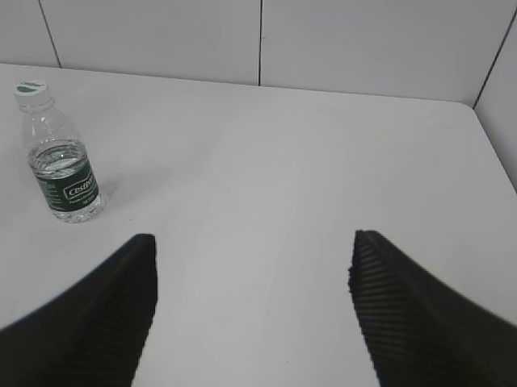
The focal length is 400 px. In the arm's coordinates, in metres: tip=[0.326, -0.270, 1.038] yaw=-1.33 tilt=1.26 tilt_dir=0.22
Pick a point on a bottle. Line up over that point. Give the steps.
Bottle: pixel (56, 151)
Spot straight below the gripper: below the picture
Gap right in the picture: about -0.194 m
Gap up in the picture: about 0.265 m
Picture right, in the arm's axes = (cos(yaw), sin(yaw)) = (cos(-1.33), sin(-1.33)) = (0.238, -0.971)
Picture up, in the arm's axes = (-sin(yaw), cos(yaw)) = (0.971, 0.238)
Move = gap right * picture right + gap up * picture up = -0.194 * (0.238, -0.971) + 0.265 * (0.971, 0.238) = (0.211, 0.251) m
Target = tip + move = (0.326, -0.270) + (0.211, 0.251) = (0.537, -0.019) m
Distance to move = sqrt(0.211^2 + 0.251^2) = 0.328 m
Lined up already (within 0.02 m)? 0.328 >= 0.02, so no
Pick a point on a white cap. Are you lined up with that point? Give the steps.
White cap: pixel (31, 93)
Spot straight below the gripper: below the picture
Gap right in the picture: about -0.203 m
Gap up in the picture: about 0.271 m
Picture right, in the arm's axes = (cos(yaw), sin(yaw)) = (cos(-1.33), sin(-1.33)) = (0.238, -0.971)
Picture up, in the arm's axes = (-sin(yaw), cos(yaw)) = (0.971, 0.238)
Move = gap right * picture right + gap up * picture up = -0.203 * (0.238, -0.971) + 0.271 * (0.971, 0.238) = (0.215, 0.262) m
Target = tip + move = (0.326, -0.270) + (0.215, 0.262) = (0.541, -0.008) m
Distance to move = sqrt(0.215^2 + 0.262^2) = 0.339 m
Lined up (within 0.02 m)? 0.339 >= 0.02, so no
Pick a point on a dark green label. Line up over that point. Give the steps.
Dark green label: pixel (69, 193)
Spot straight below the gripper: below the picture
Gap right in the picture: about -0.191 m
Gap up in the picture: about 0.254 m
Picture right, in the arm's axes = (cos(yaw), sin(yaw)) = (cos(-1.33), sin(-1.33)) = (0.238, -0.971)
Picture up, in the arm's axes = (-sin(yaw), cos(yaw)) = (0.971, 0.238)
Move = gap right * picture right + gap up * picture up = -0.191 * (0.238, -0.971) + 0.254 * (0.971, 0.238) = (0.201, 0.246) m
Target = tip + move = (0.326, -0.270) + (0.201, 0.246) = (0.527, -0.024) m
Distance to move = sqrt(0.201^2 + 0.246^2) = 0.318 m
Lined up already (within 0.02 m)? 0.318 >= 0.02, so no
